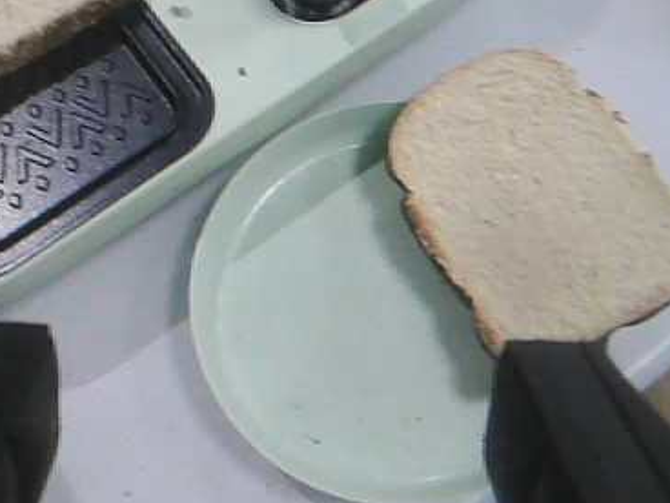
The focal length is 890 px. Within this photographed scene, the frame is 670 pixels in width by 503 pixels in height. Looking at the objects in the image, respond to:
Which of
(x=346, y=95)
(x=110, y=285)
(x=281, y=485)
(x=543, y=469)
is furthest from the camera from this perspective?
(x=346, y=95)

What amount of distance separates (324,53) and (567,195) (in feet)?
0.40

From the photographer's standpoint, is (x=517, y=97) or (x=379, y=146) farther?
(x=379, y=146)

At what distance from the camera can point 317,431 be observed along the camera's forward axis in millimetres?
393

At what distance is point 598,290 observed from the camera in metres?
0.38

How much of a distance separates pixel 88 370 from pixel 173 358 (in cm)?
3.9

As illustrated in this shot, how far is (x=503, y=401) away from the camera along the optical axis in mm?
111

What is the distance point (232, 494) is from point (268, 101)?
0.558 ft

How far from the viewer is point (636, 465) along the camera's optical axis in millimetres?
90

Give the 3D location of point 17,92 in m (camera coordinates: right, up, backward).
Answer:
(-0.141, 0.071, -0.387)

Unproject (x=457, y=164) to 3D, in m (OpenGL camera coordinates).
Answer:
(0.055, 0.039, -0.400)

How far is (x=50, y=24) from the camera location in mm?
379

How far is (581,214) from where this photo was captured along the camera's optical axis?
0.39 meters

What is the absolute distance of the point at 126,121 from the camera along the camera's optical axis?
384 mm

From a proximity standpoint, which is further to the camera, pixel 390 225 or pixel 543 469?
pixel 390 225

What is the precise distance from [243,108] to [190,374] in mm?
123

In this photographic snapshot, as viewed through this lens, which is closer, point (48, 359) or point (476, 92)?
point (48, 359)

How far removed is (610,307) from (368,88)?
16.0 centimetres

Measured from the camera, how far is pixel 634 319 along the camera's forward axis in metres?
0.38

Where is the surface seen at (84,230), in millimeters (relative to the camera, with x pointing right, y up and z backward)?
(-104, 9, -366)

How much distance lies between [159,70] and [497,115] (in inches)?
6.03

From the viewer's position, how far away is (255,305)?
0.41 metres

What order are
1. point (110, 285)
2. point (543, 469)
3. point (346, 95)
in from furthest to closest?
point (346, 95) → point (110, 285) → point (543, 469)
